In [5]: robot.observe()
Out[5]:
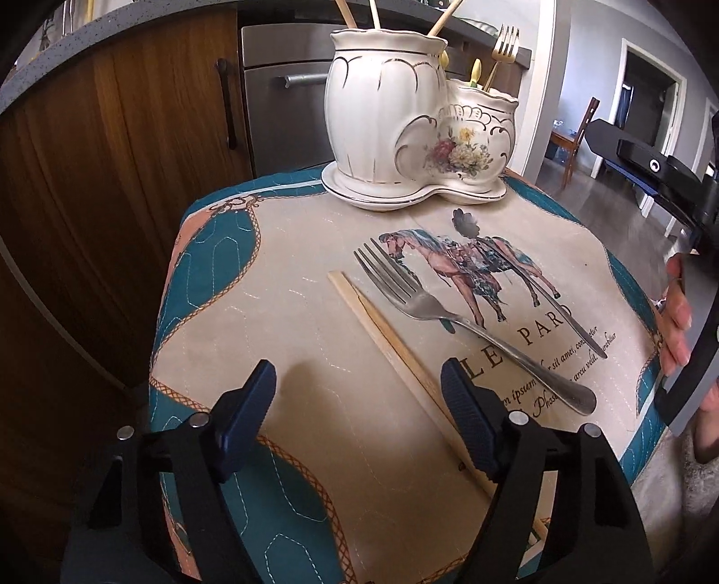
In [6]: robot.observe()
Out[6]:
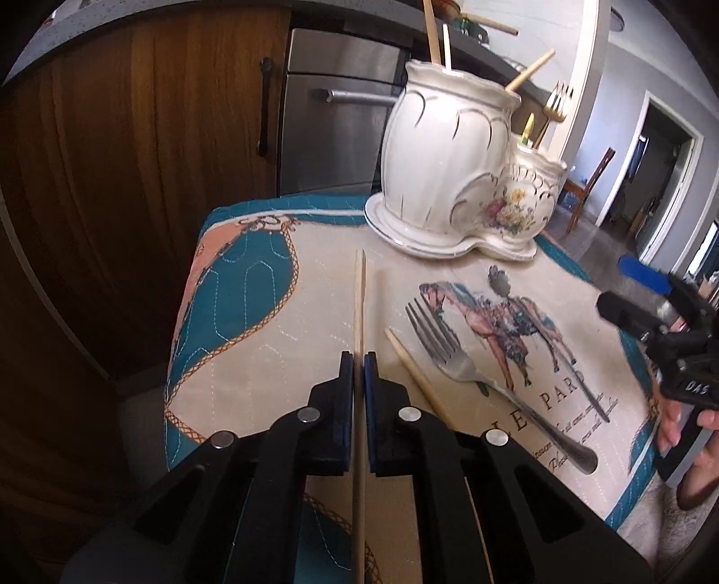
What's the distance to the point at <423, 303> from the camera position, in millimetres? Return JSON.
{"estimate_mm": 192}
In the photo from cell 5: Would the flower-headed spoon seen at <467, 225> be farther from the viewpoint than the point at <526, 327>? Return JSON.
{"estimate": true}
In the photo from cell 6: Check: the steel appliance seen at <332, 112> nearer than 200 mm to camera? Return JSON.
{"estimate": false}
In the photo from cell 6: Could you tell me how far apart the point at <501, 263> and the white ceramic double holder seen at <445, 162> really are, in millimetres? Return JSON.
{"estimate_mm": 137}
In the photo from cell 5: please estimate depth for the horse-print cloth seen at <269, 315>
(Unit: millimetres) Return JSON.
{"estimate_mm": 155}
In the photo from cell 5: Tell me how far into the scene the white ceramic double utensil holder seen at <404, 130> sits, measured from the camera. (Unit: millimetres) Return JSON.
{"estimate_mm": 158}
